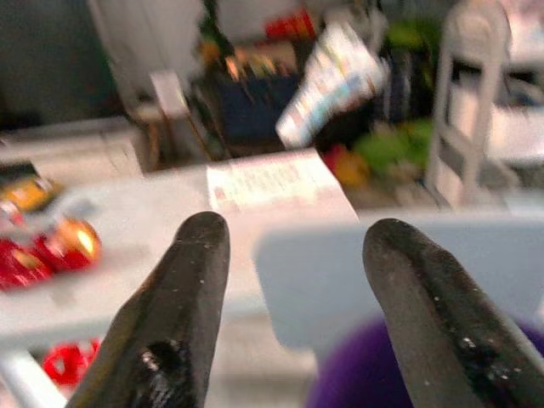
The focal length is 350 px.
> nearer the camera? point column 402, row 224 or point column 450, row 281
point column 450, row 281
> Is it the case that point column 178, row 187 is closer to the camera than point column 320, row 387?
nope
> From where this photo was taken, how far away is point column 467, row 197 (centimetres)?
119.1 centimeters
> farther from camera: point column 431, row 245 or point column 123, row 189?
point column 123, row 189
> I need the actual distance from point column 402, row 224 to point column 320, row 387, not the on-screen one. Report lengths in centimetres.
25.7 centimeters
